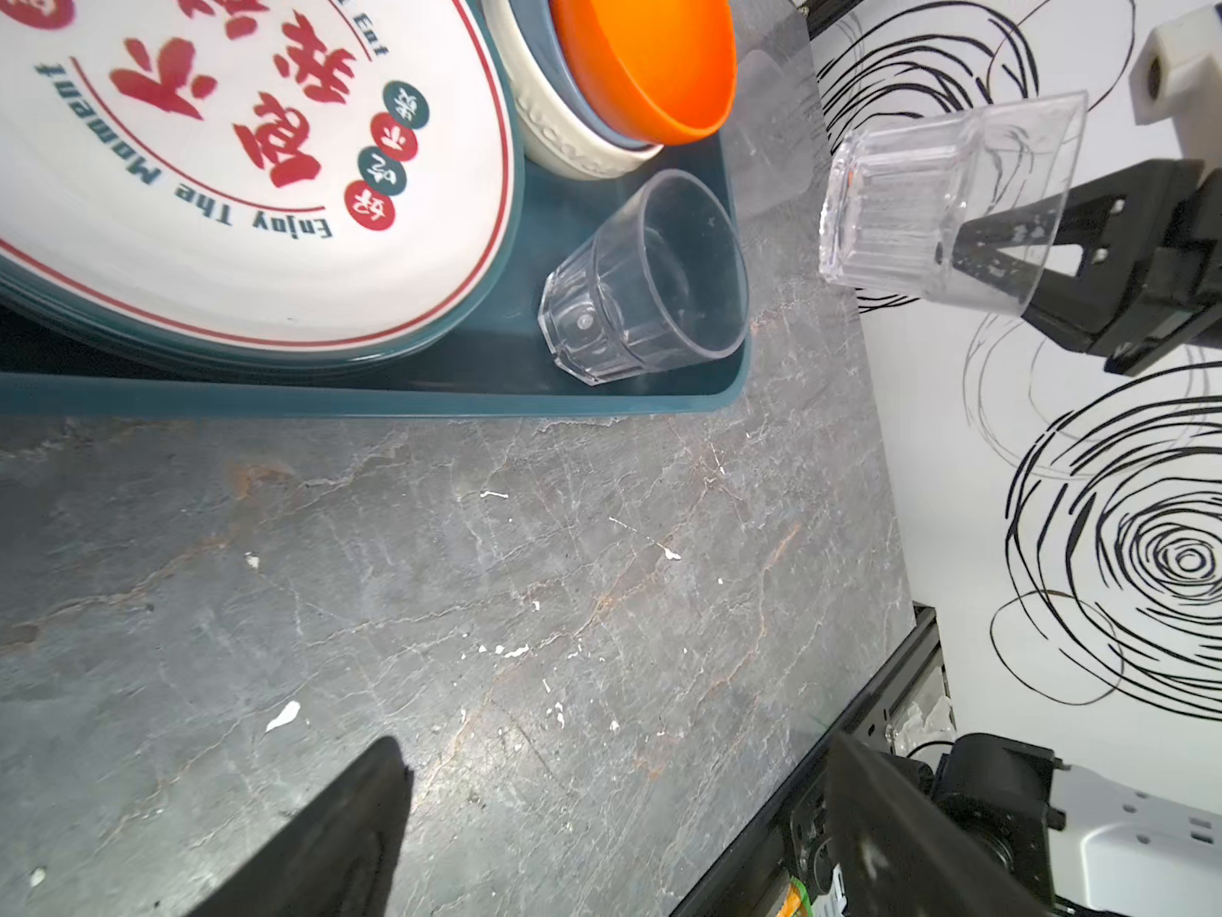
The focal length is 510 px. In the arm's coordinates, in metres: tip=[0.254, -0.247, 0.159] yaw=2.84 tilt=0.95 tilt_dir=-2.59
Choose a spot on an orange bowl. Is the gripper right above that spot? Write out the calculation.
Orange bowl: pixel (648, 52)
Spot straight below the gripper: (350, 663)
Error right in the picture ≈ 0.096 m
Error up in the picture ≈ 0.283 m
Picture right, in the arm's axes = (cos(yaw), sin(yaw)) = (cos(2.84), sin(2.84)) = (-0.955, 0.297)
Picture up, in the arm's axes = (-sin(yaw), cos(yaw)) = (-0.297, -0.955)
Move = error right × picture right + error up × picture up = 0.096 × (-0.955, 0.297) + 0.283 × (-0.297, -0.955) = (-0.176, -0.242) m
New position = tip + move = (0.254, -0.247) + (-0.176, -0.242) = (0.078, -0.489) m
Length of the move = √((-0.176)² + (-0.242)²) = 0.299 m
Lined up (within 0.02 m)? 0.299 ≥ 0.02, so no
